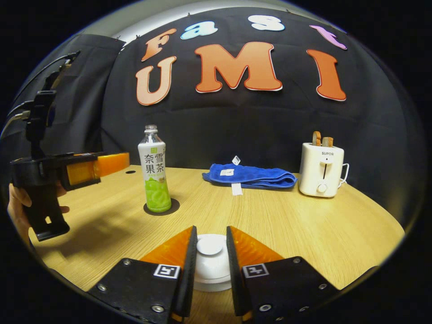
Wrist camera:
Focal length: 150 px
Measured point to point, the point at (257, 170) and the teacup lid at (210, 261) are 44 centimetres apart.
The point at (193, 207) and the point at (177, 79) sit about 63 centimetres from each other.
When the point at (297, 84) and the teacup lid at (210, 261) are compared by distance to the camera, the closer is the teacup lid at (210, 261).
